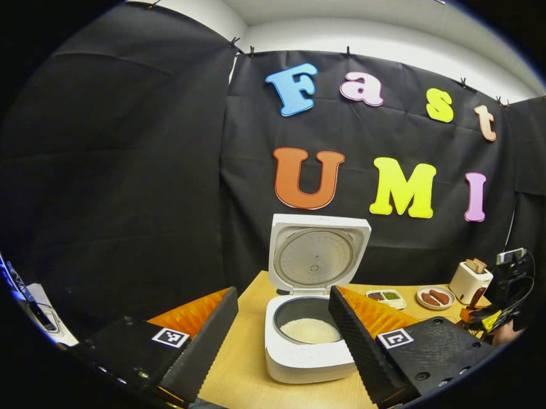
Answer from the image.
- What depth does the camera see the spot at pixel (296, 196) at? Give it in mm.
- The camera is 866 millimeters from the spot at pixel (296, 196).
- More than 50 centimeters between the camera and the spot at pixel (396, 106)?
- yep
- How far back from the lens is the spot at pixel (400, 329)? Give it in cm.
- The spot at pixel (400, 329) sits about 6 centimeters away.
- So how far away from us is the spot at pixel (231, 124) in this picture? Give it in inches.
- I'd estimate 34 inches.
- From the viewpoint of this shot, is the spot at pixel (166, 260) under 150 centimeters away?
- yep
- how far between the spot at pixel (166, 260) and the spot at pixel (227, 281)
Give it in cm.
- Somewhere around 42 centimeters.
